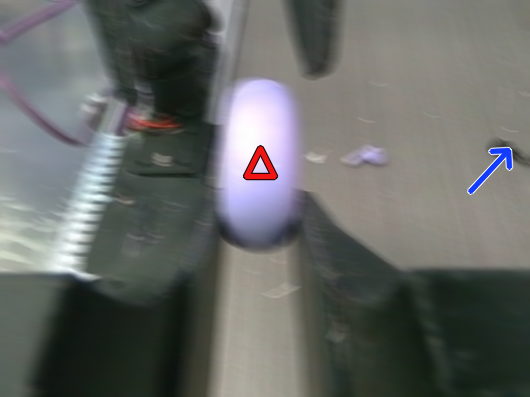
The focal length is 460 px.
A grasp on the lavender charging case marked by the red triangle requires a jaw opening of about 2.0 centimetres.
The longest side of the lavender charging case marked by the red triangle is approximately 4.6 centimetres.
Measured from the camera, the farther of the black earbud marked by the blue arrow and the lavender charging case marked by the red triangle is the black earbud.
